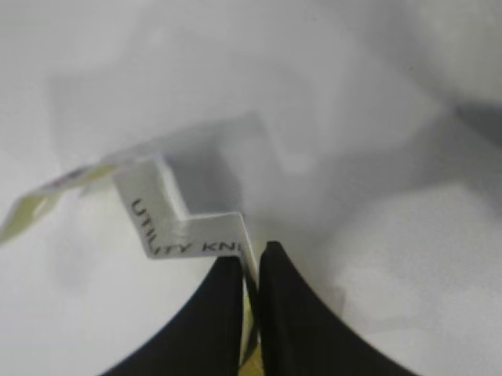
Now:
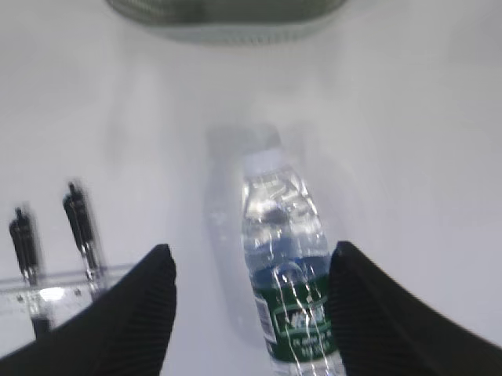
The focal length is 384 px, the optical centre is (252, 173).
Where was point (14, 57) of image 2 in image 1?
[136, 109]
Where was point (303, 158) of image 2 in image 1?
out of view
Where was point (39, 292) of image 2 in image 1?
out of view
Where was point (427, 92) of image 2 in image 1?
out of view
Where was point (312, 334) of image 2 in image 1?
out of view
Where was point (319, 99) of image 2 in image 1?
out of view
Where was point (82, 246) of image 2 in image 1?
out of view
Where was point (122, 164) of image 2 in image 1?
out of view
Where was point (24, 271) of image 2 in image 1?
out of view
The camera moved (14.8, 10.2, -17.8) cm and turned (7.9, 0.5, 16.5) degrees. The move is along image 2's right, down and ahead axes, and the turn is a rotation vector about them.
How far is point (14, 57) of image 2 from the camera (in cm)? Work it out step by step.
Match in image 1: (136, 109)
Lens distortion: small
With the camera's turn undone = (136, 109) rotated by (-7.9, -0.5, -16.5) degrees = (127, 197)
Disparity in y = 197 - 57 = 140 px
Pixels from centre = 197 - 173 = 24 px
Depth = (focal length * move down - pixels from centre * move ahead) / disparity = (384 * 10.2 - 24 * (-17.8)) / 140 = (3916.8 - (-427.2)) / 140 = 4344 / 140 = 31.0 cm
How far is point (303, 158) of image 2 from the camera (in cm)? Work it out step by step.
Match in image 1: out of view, so can't triangulate
Estimated depth ≈ 29.9 cm
